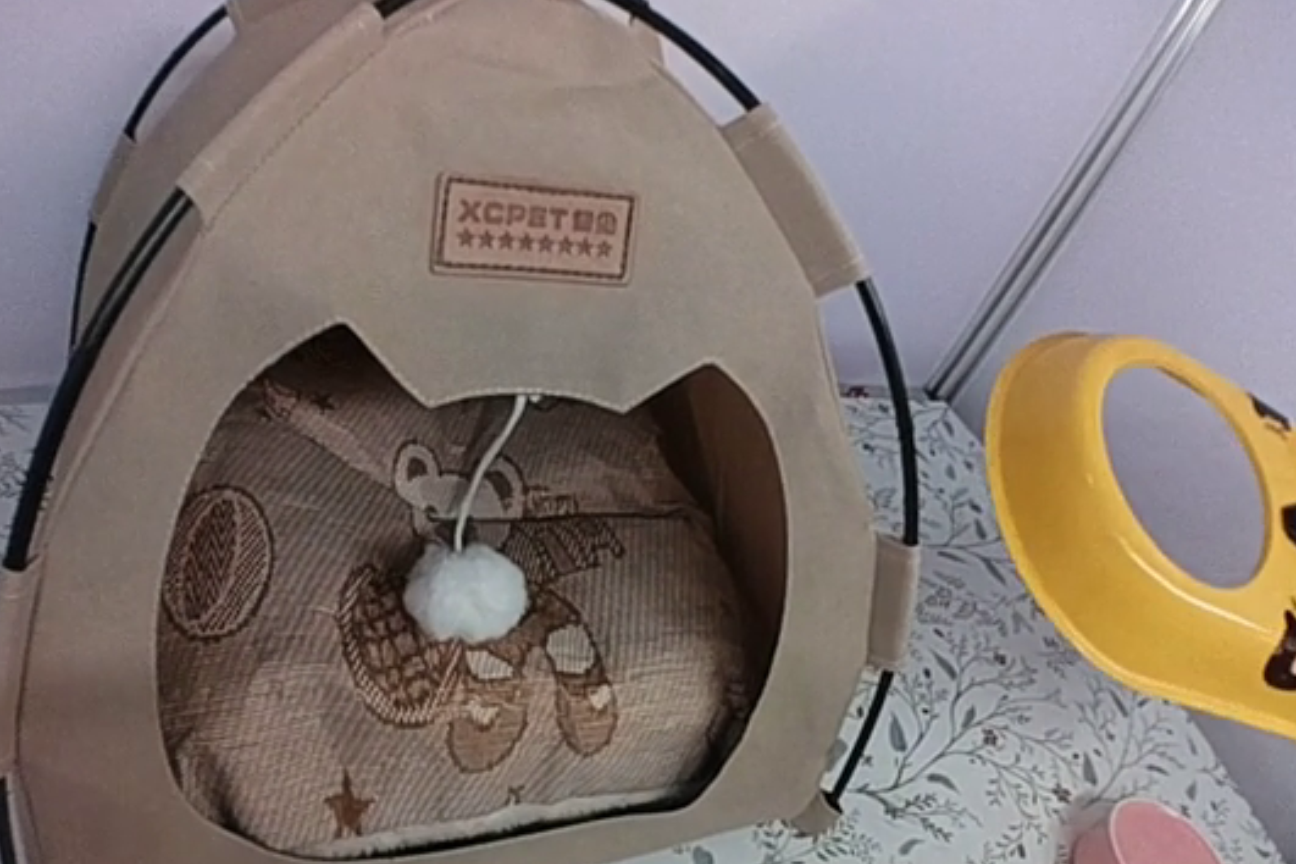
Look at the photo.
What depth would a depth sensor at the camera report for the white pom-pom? 30.7 centimetres
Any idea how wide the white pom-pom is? 4.8 centimetres
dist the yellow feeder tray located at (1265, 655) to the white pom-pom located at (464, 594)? 36.2 centimetres
